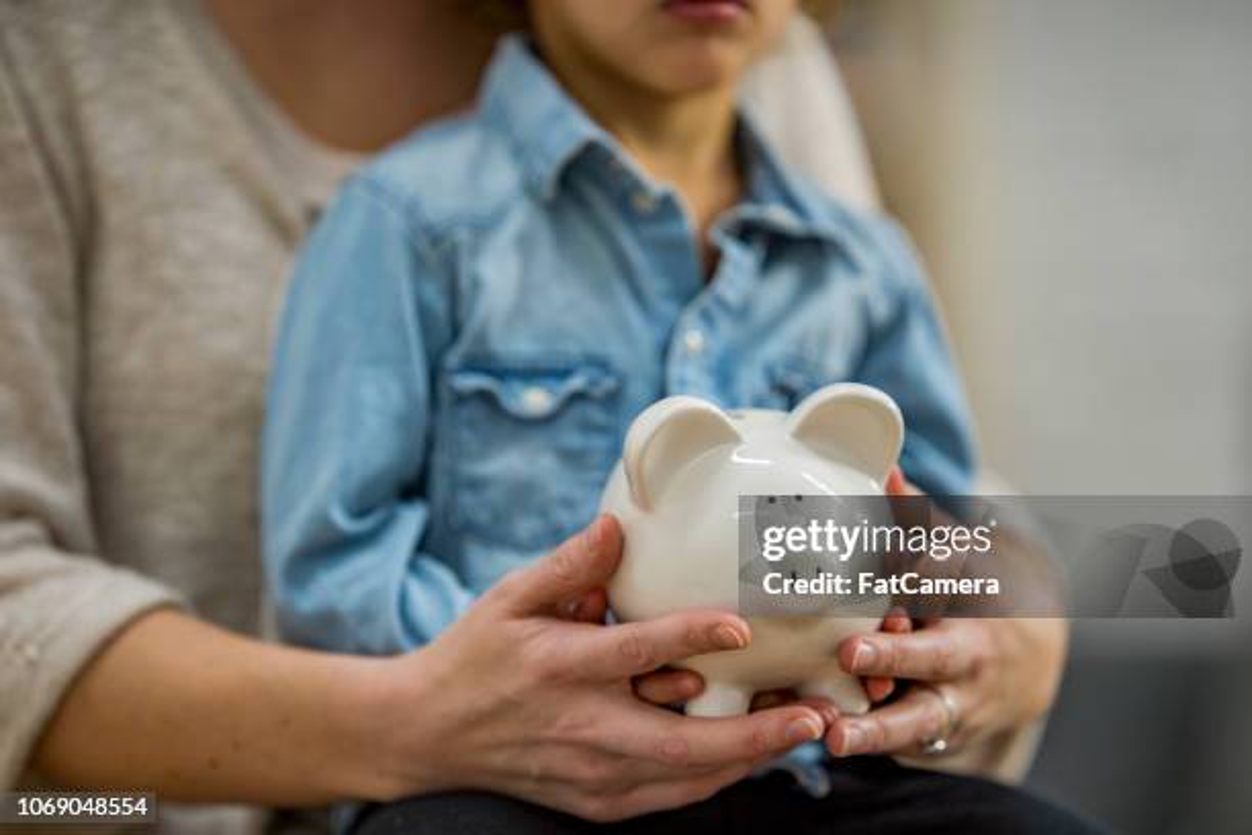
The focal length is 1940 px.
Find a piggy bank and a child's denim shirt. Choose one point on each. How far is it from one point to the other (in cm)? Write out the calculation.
Piggy bank: pixel (704, 531), depth ≈ 67.2 cm
Child's denim shirt: pixel (545, 353), depth ≈ 88.2 cm
Difference in the image plane ≈ 9.4 cm
Depth difference = 88.2 − 67.2 = 21.0 cm
Straight-line distance = √(difference in the image plane² + depth difference²) = √(9.4² + 21.0²) = 23.0 cm
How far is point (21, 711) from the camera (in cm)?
81.4
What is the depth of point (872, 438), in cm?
69.0
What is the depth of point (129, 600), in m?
0.829
